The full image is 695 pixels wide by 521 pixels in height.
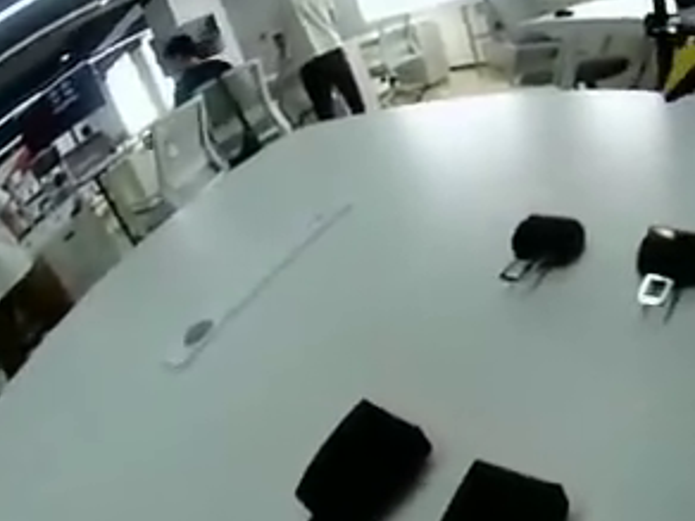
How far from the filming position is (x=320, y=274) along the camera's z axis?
0.520 m

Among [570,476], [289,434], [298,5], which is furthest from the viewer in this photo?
[298,5]

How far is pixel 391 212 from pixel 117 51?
5168 mm

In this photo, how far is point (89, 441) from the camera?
467 millimetres

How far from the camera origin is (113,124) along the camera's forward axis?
4.192 meters

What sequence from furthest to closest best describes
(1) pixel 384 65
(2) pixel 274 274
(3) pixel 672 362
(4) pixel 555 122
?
(1) pixel 384 65 > (4) pixel 555 122 > (2) pixel 274 274 > (3) pixel 672 362

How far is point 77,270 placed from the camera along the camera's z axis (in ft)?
9.394

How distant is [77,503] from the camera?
0.392 m

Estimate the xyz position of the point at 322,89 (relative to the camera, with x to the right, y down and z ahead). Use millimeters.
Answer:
(-232, -1236, 3500)

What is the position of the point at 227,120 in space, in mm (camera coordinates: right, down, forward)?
(-681, -791, 2673)

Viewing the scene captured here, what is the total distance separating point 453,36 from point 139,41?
315.1 centimetres

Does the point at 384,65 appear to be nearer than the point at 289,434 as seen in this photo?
No

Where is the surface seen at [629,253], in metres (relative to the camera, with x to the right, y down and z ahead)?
(0.219, -0.015, 0.356)

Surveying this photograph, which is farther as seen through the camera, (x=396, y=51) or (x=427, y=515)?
(x=396, y=51)

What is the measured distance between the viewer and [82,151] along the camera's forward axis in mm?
3168

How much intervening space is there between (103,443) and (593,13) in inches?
101.49

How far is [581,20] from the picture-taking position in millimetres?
1997

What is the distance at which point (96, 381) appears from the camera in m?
0.572

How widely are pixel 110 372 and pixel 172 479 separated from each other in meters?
0.271

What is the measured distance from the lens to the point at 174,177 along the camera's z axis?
242.6 cm

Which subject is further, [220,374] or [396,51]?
[396,51]

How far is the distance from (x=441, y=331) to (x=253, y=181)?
70.7cm

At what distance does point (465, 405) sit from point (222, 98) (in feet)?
8.778
